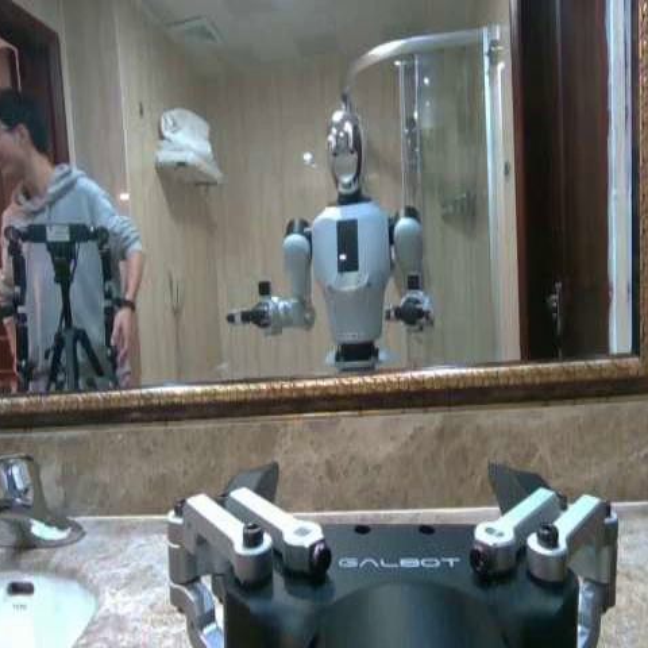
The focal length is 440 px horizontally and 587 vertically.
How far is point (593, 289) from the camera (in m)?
1.215
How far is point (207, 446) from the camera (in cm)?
77.2
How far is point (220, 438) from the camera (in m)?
0.769
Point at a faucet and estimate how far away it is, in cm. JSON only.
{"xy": [23, 516], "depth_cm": 69.8}
